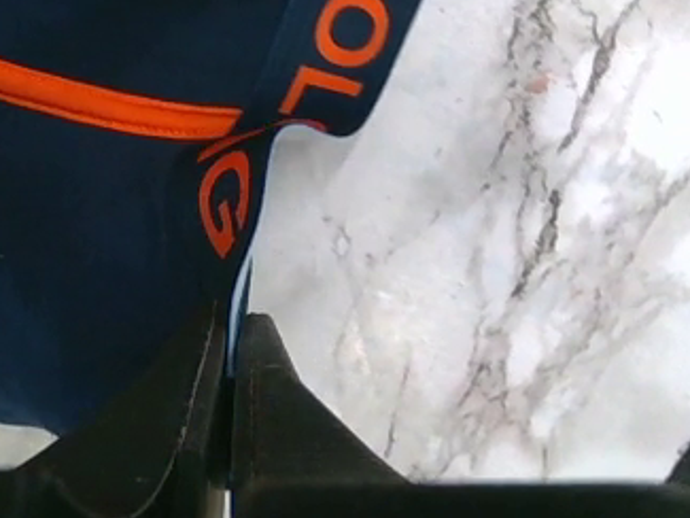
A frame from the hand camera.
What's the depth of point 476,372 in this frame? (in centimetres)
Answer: About 23.1 centimetres from the camera.
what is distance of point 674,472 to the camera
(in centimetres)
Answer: I'd say 24.5 centimetres.
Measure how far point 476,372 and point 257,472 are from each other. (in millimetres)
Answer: It comes to 162 millimetres.
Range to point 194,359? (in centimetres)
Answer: Maybe 10.9 centimetres.
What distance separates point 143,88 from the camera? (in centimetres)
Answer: The depth is 20.1 centimetres.
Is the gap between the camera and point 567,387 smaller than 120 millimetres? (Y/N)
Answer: N
